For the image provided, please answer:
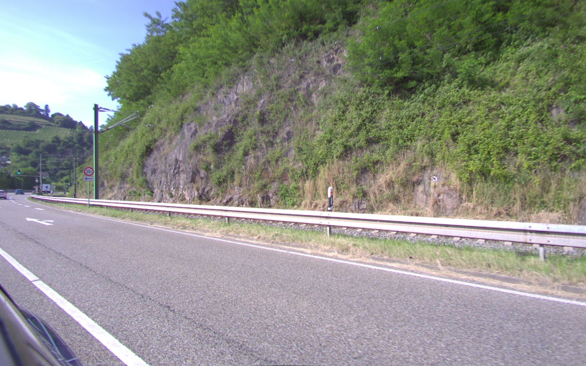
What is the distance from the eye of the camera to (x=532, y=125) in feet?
38.6

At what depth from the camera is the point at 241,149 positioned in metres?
22.1

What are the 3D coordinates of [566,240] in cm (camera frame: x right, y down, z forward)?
(404, 82, 442)

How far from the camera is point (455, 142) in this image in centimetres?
1345

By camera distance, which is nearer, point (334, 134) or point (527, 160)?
point (527, 160)

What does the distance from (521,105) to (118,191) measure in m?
39.0

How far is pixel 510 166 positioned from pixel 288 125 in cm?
1268

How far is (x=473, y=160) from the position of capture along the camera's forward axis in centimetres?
1253

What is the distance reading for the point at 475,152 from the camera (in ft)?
41.9

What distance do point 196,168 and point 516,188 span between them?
21.5 metres

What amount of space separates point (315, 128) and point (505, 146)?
10.0 m

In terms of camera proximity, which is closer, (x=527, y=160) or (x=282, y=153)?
(x=527, y=160)

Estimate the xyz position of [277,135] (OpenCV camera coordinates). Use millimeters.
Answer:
(-743, -3194, 21434)

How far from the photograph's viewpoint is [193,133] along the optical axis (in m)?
26.9

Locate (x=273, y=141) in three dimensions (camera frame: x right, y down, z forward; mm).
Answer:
(-1013, -2726, 21147)

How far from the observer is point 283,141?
68.0 feet

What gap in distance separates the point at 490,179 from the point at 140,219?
571 inches

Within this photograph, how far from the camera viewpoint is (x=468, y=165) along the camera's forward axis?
1269 cm

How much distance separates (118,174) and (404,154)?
1341 inches

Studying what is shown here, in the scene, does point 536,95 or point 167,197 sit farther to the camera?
point 167,197

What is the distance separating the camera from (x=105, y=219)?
14.9 meters

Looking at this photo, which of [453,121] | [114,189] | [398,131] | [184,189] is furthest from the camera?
[114,189]

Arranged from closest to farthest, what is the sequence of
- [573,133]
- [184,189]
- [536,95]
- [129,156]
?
[573,133], [536,95], [184,189], [129,156]
